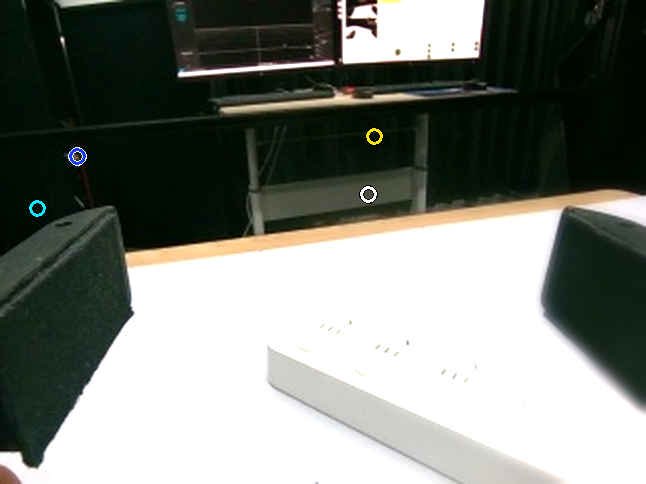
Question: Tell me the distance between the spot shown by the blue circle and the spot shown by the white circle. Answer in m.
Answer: 1.31

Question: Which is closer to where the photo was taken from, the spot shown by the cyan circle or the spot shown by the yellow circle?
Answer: spot shown by the cyan circle

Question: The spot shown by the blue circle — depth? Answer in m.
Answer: 1.86

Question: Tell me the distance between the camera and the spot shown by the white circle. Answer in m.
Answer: 2.09

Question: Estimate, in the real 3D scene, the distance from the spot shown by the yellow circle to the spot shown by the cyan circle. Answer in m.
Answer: 1.61

